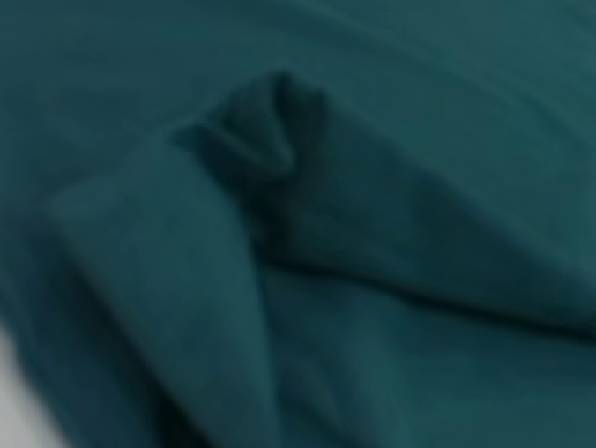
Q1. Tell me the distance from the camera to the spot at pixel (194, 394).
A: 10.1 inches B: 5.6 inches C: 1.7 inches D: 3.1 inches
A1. A

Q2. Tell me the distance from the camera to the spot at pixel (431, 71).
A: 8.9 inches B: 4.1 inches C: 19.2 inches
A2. C

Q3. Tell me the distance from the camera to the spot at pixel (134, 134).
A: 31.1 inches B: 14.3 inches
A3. B

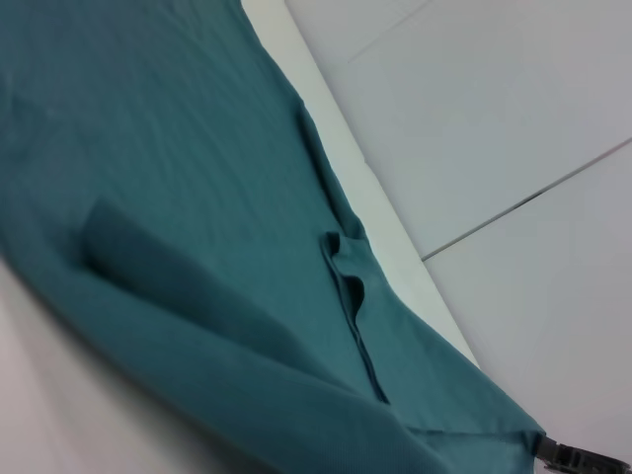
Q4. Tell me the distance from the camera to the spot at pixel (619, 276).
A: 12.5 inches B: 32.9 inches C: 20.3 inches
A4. B

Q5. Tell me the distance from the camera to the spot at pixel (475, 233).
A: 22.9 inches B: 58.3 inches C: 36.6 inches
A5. C

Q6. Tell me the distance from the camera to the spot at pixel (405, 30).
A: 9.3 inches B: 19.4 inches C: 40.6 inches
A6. C

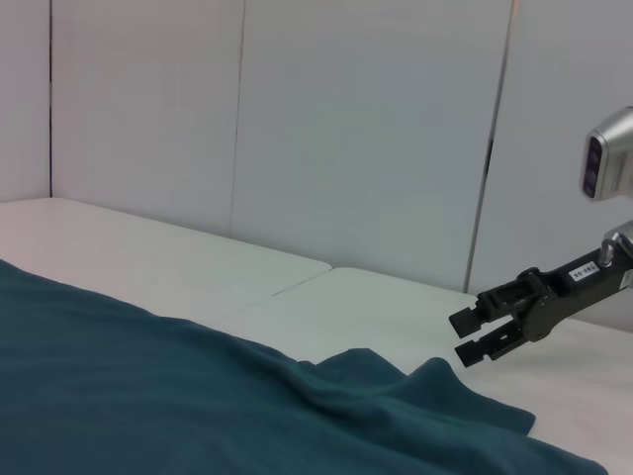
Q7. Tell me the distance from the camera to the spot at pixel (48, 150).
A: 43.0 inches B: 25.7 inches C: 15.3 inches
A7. A

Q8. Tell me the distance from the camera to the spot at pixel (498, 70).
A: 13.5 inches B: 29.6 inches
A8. B

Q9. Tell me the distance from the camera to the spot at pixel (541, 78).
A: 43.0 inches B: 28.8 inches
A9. B

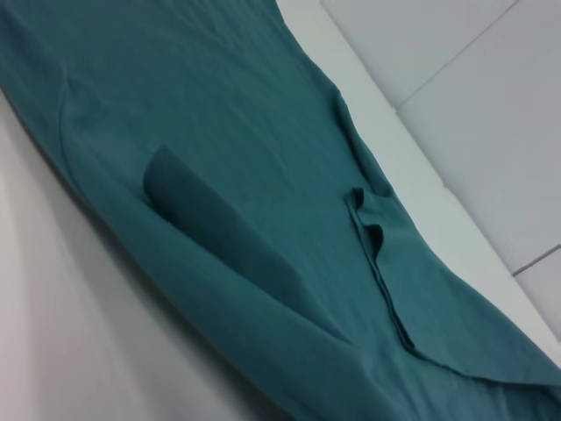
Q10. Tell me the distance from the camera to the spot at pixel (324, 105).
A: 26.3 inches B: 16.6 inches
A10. A

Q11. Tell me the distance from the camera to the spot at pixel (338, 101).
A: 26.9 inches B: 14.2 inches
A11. A

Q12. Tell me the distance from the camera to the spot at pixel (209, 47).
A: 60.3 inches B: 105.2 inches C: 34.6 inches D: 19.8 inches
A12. D

